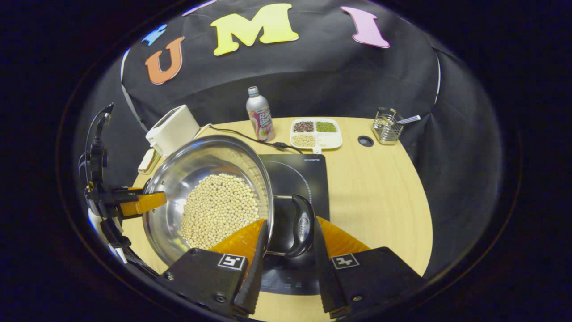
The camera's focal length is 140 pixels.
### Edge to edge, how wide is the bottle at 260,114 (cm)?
6.2 centimeters.

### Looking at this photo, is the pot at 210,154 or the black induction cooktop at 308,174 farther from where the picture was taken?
The black induction cooktop.

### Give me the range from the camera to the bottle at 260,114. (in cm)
36.8 centimeters.

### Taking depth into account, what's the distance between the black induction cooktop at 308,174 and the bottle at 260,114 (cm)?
22.8 centimeters.

